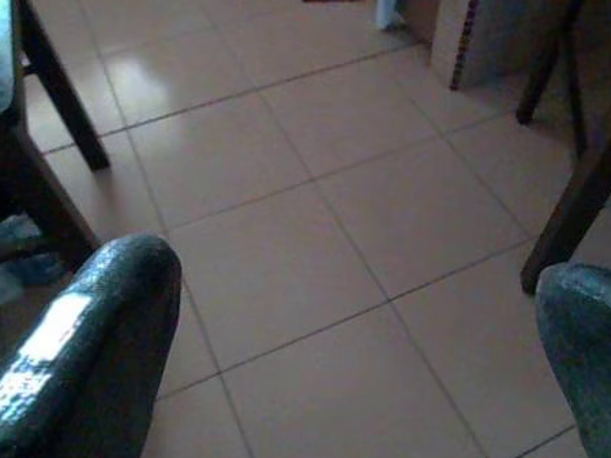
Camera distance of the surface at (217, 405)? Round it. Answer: approx. 31 inches
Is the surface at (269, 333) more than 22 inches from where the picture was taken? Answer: yes
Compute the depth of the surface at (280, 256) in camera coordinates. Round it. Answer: approx. 36 inches
